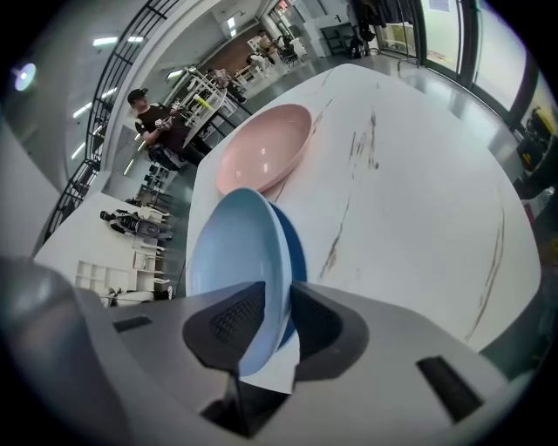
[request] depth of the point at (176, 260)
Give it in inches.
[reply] approximately 82.8 in
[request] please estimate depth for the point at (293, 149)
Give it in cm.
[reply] approximately 24.4 cm
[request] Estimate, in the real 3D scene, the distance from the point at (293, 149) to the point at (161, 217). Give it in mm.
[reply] approximately 4285 mm
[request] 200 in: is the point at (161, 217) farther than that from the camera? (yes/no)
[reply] no
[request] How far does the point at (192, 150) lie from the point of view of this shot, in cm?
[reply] approximately 126.8 cm
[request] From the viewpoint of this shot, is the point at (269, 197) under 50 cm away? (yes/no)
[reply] yes
